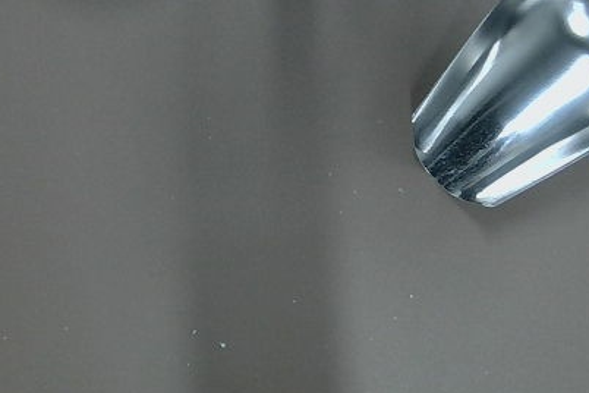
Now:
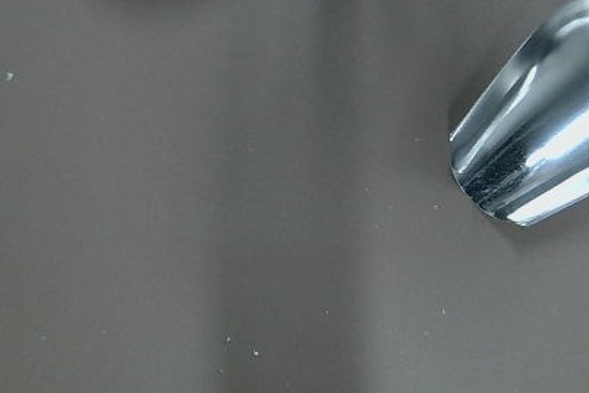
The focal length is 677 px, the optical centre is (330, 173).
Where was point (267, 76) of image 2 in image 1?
[224, 61]
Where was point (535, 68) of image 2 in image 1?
[498, 43]
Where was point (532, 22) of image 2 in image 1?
out of view
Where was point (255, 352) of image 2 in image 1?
[222, 344]
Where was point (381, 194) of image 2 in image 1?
[345, 178]
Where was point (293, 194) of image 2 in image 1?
[256, 181]
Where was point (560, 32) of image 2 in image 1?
[522, 7]
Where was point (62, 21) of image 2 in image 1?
[9, 10]
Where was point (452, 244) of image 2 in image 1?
[418, 227]
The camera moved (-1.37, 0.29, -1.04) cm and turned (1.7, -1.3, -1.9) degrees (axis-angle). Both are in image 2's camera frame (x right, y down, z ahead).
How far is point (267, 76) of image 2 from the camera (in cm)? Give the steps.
Match in image 1: (224, 61)
Lens distortion: small
Without the rotation = (224, 61) rotated by (-1.7, 1.3, 1.9) degrees = (244, 79)
Shift in x = 244 - 267 = -23 px
Pixels from centre = 244 - 330 = -86 px
Depth = (focal length × move right - pixels from centre × move ahead) / shift = (677 × (-1.37) - (-86) × (-1.04)) / (-23) = (-927.49 - 89.44) / (-23) = -1016.93 / (-23) = 44.2 cm
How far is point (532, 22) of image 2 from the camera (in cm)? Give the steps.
Match in image 1: out of view, so can't triangulate
Depth ≈ 41.6 cm
